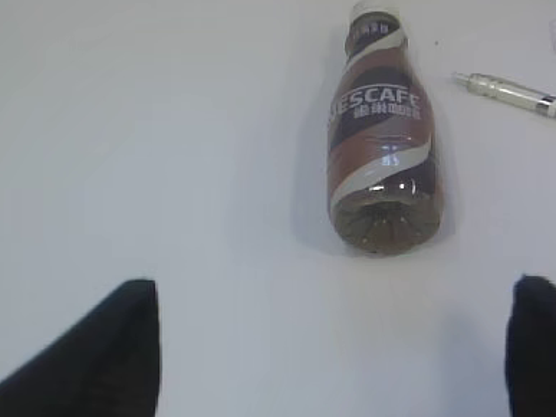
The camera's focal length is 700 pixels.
The gripper lines up with the coffee bottle by moving to the right.
As seen in the photo, from the white cap located at x=371, y=3 the gripper is off to the left.
In image terms, the vertical direction the coffee bottle must move to reach the white cap located at x=371, y=3 is up.
